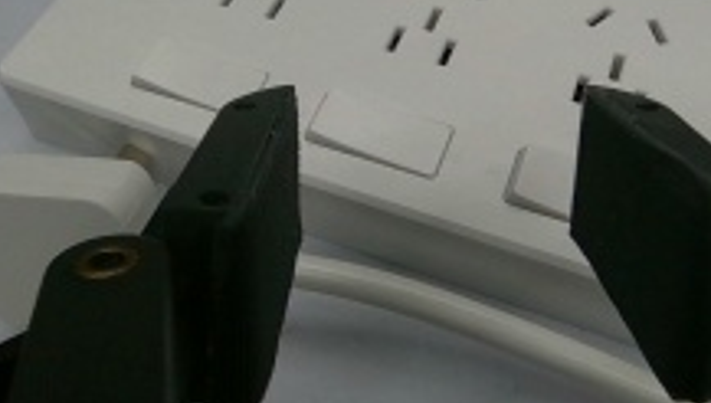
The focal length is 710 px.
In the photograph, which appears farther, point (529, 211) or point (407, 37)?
point (407, 37)

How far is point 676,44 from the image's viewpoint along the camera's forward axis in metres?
0.161

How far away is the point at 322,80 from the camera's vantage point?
0.533ft

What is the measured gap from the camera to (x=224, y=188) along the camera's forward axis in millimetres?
80

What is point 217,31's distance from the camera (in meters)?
0.173

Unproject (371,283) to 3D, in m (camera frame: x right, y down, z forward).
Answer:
(0.003, 0.016, 0.143)

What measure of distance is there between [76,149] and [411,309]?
99mm

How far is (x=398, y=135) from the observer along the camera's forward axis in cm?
15.2

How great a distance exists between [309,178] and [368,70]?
0.102 feet

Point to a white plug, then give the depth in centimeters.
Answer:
[37, 211], 13.8 centimeters

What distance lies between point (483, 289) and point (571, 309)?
1.9 cm

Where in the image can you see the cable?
[486, 326]

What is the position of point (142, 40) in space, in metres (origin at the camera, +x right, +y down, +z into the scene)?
(-0.051, -0.039, 0.173)

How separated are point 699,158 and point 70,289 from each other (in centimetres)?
6.9

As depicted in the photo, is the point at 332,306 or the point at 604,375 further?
the point at 332,306

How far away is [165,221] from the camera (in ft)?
0.254

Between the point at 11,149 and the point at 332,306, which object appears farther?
the point at 11,149

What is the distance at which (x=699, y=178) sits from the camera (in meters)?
0.077

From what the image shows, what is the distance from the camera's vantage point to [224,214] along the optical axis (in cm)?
7.6
